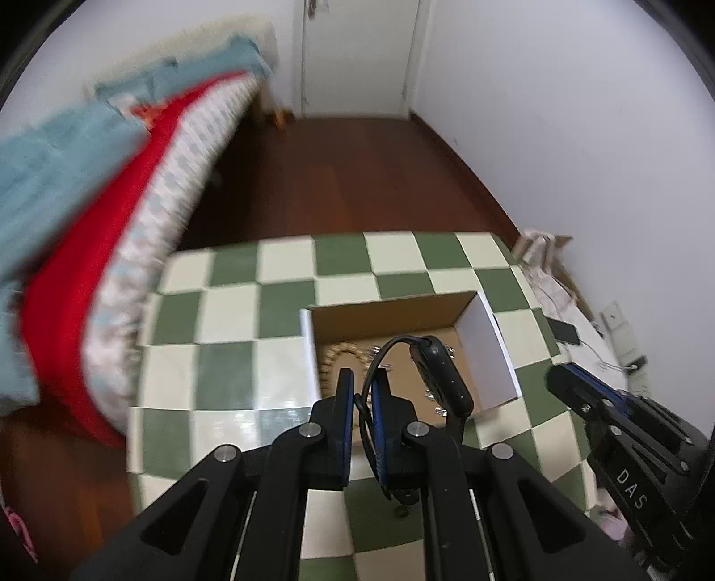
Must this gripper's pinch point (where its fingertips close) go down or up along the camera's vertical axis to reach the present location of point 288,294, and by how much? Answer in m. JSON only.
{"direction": "up", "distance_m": 0.046}

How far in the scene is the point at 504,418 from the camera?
10.38 inches

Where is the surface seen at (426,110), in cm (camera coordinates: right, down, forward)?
(48.7, -143.4, 161.6)

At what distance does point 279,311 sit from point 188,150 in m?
0.585

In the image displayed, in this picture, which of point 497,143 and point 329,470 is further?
point 497,143

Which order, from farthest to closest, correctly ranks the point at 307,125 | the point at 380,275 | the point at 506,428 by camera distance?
the point at 307,125 → the point at 380,275 → the point at 506,428

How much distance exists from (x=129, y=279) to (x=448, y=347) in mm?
466

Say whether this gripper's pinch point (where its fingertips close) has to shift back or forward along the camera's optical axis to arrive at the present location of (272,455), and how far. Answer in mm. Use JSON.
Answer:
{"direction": "back", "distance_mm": 70}

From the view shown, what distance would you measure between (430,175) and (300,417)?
4.705 feet

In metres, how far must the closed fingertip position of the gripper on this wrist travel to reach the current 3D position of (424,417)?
0.167

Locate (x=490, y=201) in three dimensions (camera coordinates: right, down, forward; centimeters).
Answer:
(64.7, -51.1, 118.7)

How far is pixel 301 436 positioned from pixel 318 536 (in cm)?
21.5

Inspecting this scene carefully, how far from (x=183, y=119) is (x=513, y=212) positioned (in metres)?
1.362

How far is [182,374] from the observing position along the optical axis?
0.845 feet

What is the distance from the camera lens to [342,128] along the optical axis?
1628 millimetres

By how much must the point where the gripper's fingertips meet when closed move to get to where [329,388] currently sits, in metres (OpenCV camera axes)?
(-0.031, 0.051, 0.141)

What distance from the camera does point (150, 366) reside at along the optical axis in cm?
25.5

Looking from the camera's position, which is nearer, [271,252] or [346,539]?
[346,539]

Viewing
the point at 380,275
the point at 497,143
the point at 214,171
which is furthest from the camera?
the point at 214,171

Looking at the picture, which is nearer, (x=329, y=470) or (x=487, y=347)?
(x=329, y=470)

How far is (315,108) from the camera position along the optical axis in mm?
1692

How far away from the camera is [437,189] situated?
50.35 inches

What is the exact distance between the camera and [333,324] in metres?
0.269

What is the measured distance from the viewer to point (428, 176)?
1346mm

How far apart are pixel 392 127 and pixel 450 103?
54.3 centimetres

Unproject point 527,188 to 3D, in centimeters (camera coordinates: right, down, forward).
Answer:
(70.4, -48.6, 92.0)

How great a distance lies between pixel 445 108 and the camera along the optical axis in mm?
1365
